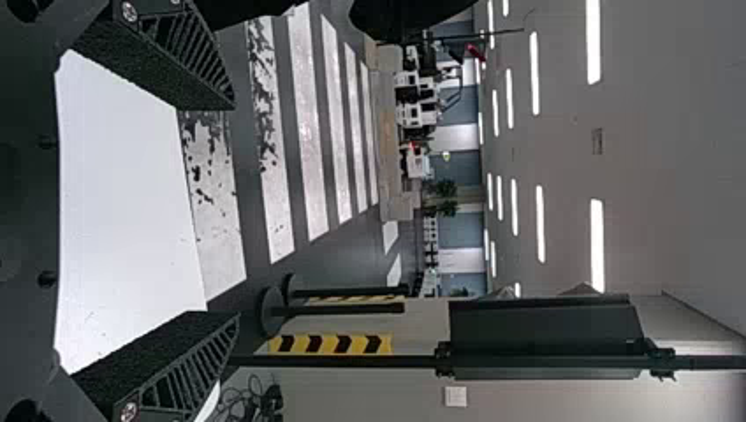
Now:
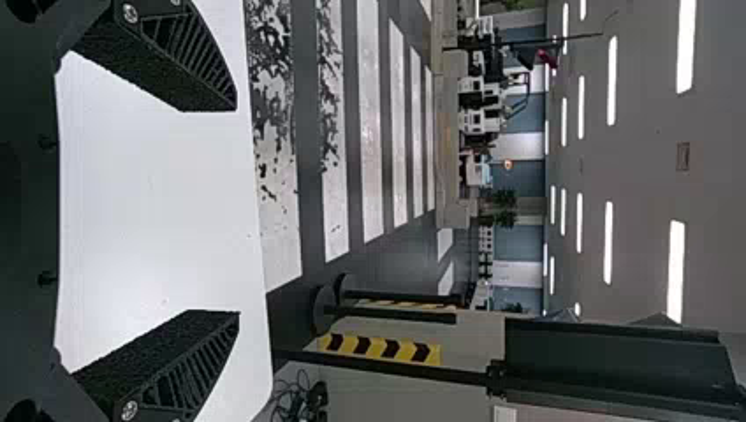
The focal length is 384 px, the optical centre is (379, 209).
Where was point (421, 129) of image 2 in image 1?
[360, 124]
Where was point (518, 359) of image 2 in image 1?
[462, 338]
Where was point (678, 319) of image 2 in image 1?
[600, 286]
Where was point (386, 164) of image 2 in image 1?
[326, 161]
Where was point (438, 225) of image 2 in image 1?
[383, 219]
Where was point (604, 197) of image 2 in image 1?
[534, 182]
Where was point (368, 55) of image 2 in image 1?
[301, 51]
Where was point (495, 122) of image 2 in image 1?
[431, 115]
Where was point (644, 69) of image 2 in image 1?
[561, 62]
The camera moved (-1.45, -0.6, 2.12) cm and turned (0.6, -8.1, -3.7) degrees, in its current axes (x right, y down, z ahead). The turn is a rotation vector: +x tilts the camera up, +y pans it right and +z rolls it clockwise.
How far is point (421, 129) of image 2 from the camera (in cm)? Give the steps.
Match in image 1: (360, 124)
Lens distortion: small
Without the rotation = (360, 124) rotated by (-0.6, 8.1, 3.7) degrees = (420, 129)
Parallax in x = 420 - 421 = -1 px, too small to triangulate
Estimated depth ≈ 550.1 cm
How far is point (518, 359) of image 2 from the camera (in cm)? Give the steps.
Match in image 1: (462, 338)
Lens distortion: small
Without the rotation = (462, 338) rotated by (-0.6, 8.1, 3.7) degrees = (512, 355)
Parallax in x = 512 - 518 = -6 px, too small to triangulate
Estimated depth ≈ 145.8 cm
